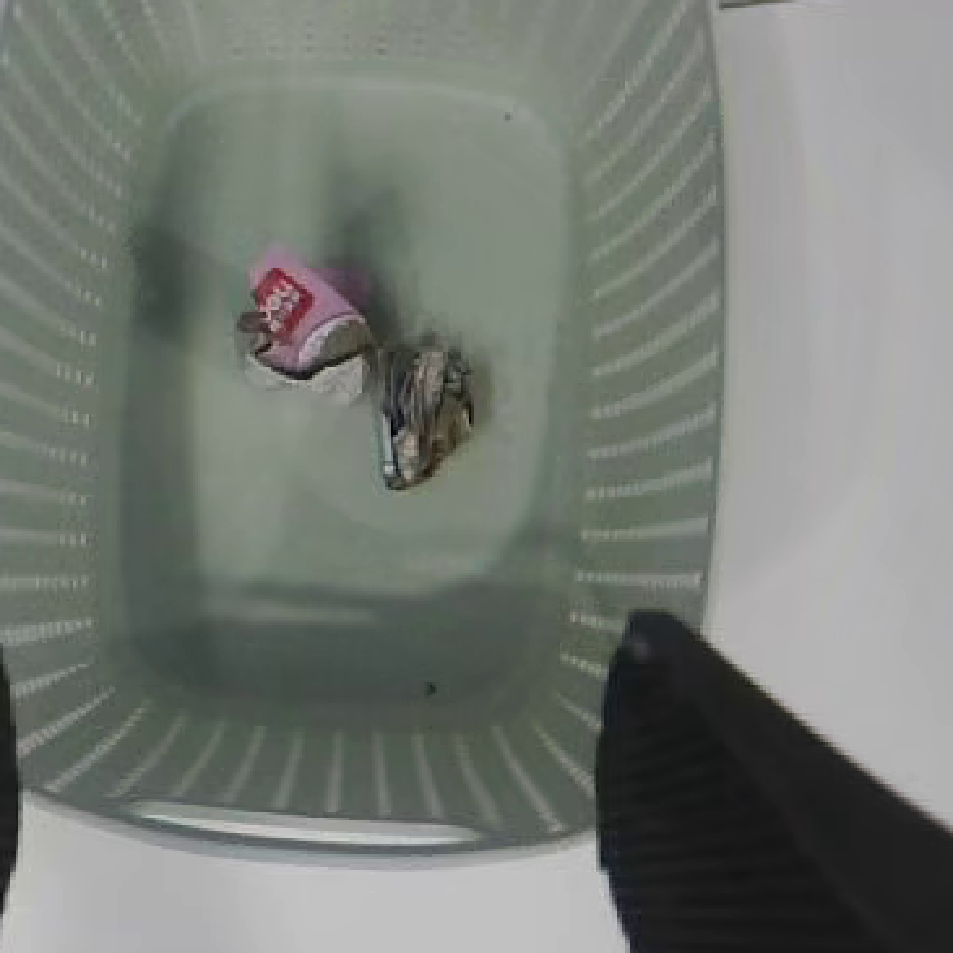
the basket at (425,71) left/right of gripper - right
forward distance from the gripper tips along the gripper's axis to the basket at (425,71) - 0.26 m
